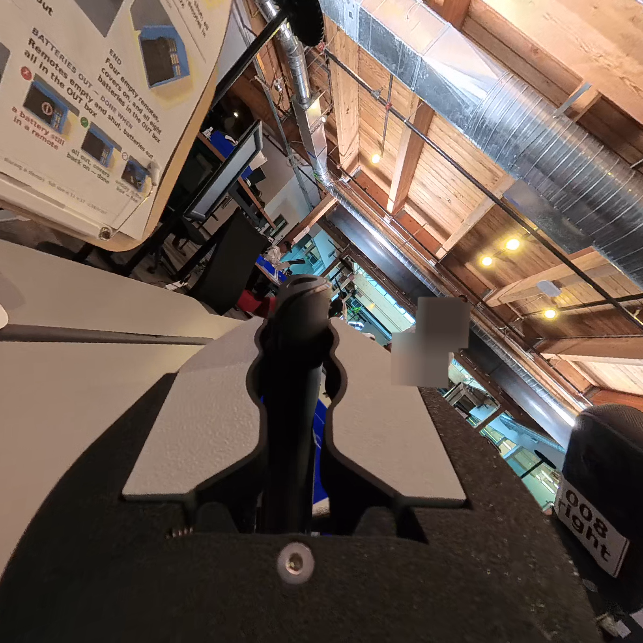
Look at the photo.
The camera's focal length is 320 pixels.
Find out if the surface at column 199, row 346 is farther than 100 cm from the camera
no
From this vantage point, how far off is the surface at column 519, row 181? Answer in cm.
Maybe 251.4 cm.
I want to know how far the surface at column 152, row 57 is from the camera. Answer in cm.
26.6 cm or so.
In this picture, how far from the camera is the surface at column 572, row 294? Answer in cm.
Roughly 453.0 cm from the viewpoint.
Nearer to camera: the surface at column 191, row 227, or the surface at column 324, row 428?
It's the surface at column 324, row 428.
